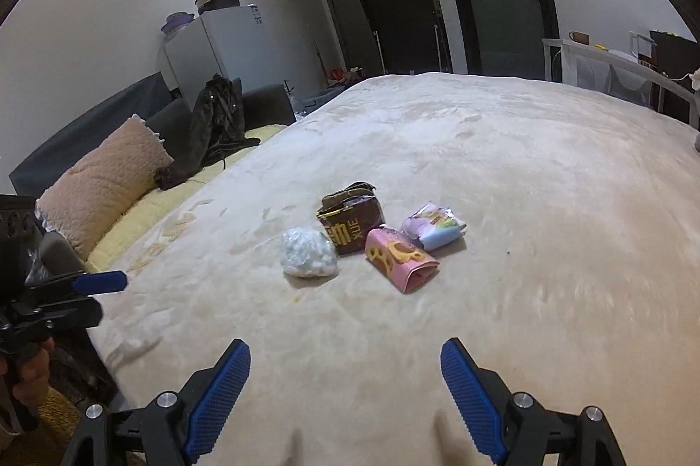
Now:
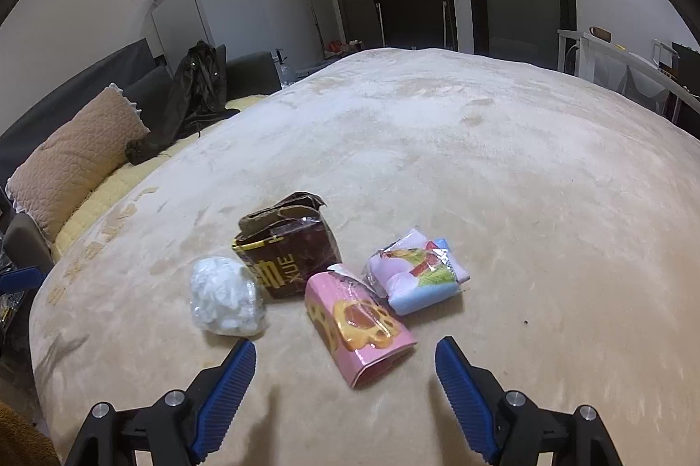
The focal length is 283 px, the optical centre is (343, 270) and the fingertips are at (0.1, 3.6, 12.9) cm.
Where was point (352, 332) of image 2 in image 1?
[400, 254]
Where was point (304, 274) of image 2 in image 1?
[364, 232]
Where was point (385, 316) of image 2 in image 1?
[418, 249]
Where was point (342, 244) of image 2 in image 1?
[385, 214]
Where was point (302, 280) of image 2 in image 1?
[362, 236]
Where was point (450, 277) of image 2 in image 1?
[454, 223]
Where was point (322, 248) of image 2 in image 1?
[374, 214]
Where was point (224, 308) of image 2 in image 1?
[314, 254]
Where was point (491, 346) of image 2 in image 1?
[487, 266]
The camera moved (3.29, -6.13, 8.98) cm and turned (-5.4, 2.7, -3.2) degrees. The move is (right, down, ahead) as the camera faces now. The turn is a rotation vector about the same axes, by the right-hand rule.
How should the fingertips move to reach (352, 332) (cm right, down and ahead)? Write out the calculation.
In image 1: (400, 254)
Lens distortion: small
Without the rotation = (400, 254) rotated by (5.4, -2.7, 3.2) degrees = (388, 230)
Shift in y = 230 - 332 = -102 px
Pixels from centre = 230 - 270 = -40 px
Depth = (focal length × move down - pixels from centre × move ahead) / shift = (283 × (-6.13) - (-40) × 8.98) / (-102) = (-1734.79 - (-359.2)) / (-102) = -1375.59 / (-102) = 13.5 cm
Right of the camera = (x - centre x) × depth / focal length = (352 - 343) × 13.5 / 283 = 0.4 cm
Down from the camera = (y - centre y) × depth / focal length = (332 - 270) × 13.5 / 283 = 3.0 cm
Offset = (right, down, depth) - fingertips = (0.4, 3.0, 13.5) - (0.1, 3.6, 12.9) = (0.3, -0.6, 0.6) cm
Between the fingers? maybe
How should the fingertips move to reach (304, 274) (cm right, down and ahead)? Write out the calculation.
In image 1: (364, 232)
Lens distortion: small
Without the rotation = (364, 232) rotated by (5.4, -2.7, 3.2) degrees = (354, 205)
Shift in y = 205 - 274 = -69 px
Pixels from centre = 205 - 270 = -65 px
Depth = (focal length × move down - pixels from centre × move ahead) / shift = (283 × (-6.13) - (-65) × 8.98) / (-69) = (-1734.79 - (-583.7)) / (-69) = -1151.09 / (-69) = 16.7 cm
Right of the camera = (x - centre x) × depth / focal length = (304 - 343) × 16.7 / 283 = -2.3 cm
Down from the camera = (y - centre y) × depth / focal length = (274 - 270) × 16.7 / 283 = 0.2 cm
Offset = (right, down, depth) - fingertips = (-2.3, 0.2, 16.7) - (0.1, 3.6, 12.9) = (-2.4, -3.4, 3.8) cm
Between the fingers? no
